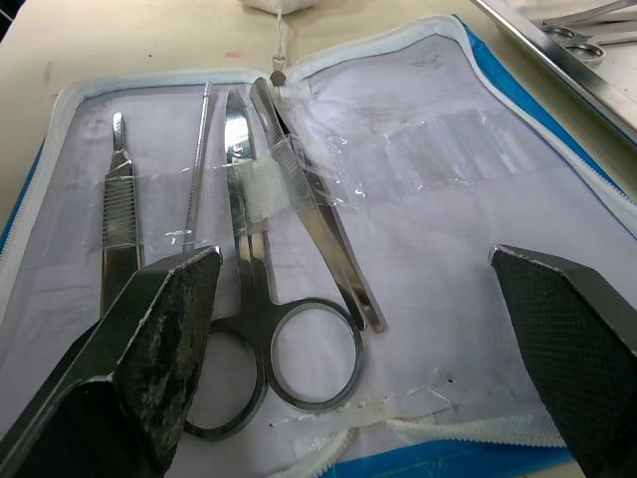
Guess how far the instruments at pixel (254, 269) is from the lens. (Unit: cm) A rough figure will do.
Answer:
11 centimeters
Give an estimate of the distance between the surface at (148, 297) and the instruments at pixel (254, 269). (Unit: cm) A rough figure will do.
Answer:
4 centimeters
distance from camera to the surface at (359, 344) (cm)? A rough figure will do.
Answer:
9 centimeters
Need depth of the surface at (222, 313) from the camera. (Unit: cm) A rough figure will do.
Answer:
10 centimeters
